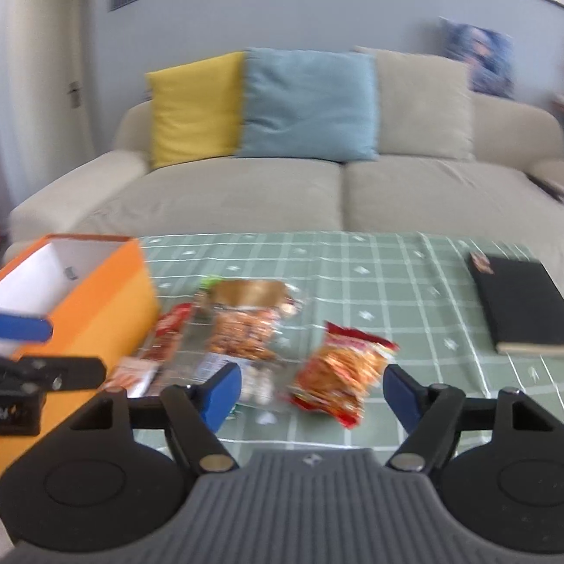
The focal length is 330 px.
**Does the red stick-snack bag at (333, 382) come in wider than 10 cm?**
No.

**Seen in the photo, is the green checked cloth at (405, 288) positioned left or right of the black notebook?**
Left.

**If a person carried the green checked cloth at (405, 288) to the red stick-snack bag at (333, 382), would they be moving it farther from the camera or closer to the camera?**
Closer.

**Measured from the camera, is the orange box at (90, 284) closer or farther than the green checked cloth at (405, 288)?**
Closer.

